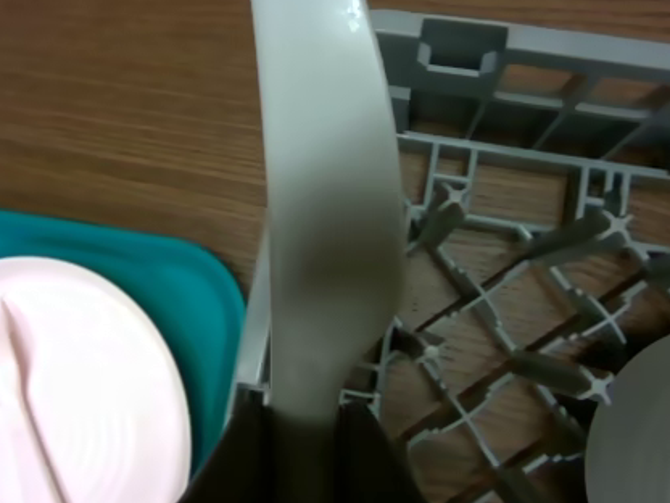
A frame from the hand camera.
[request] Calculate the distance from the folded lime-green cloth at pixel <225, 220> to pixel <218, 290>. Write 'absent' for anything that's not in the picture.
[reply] absent
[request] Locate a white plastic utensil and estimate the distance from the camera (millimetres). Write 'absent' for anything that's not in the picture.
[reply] <324, 192>, 96 mm
